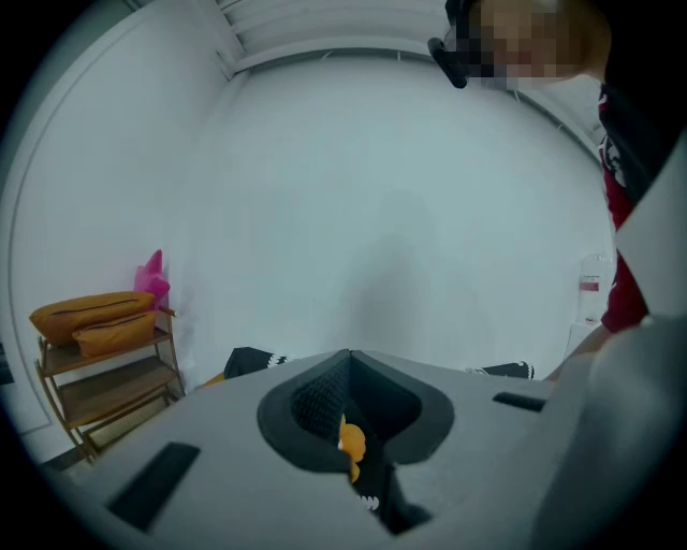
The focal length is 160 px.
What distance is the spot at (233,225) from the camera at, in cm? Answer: 68.5cm.
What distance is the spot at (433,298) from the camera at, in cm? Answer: 60.3cm.
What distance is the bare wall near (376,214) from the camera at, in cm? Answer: 63.0cm.
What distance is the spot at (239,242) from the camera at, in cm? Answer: 67.9cm.
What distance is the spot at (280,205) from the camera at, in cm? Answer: 66.5cm.
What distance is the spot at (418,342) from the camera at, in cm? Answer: 60.1cm.
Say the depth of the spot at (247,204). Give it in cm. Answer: 68.0cm.
